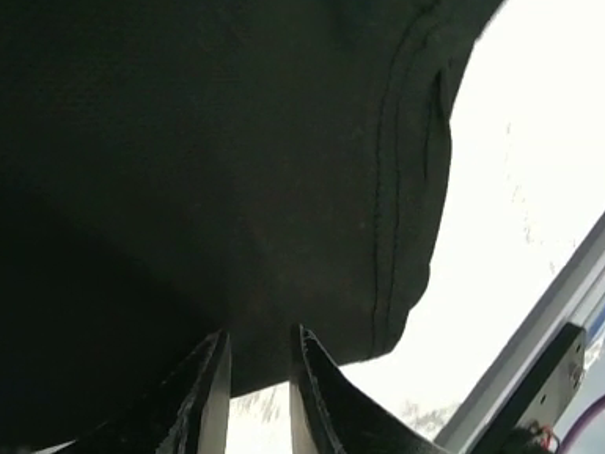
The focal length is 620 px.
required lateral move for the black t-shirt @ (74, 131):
Left.
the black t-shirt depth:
4.2 in.
